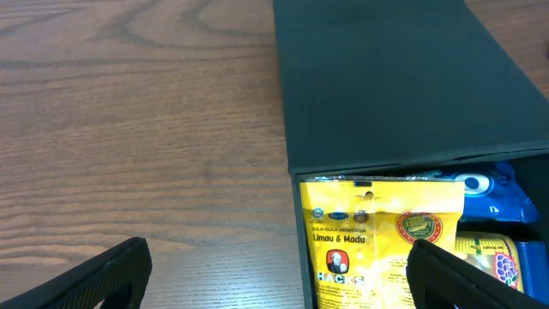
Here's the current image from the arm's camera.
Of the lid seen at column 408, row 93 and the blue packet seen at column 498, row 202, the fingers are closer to the lid.
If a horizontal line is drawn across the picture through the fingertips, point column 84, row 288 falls below it.
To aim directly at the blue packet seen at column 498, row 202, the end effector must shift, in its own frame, down.
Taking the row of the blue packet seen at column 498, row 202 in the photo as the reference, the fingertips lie below it.
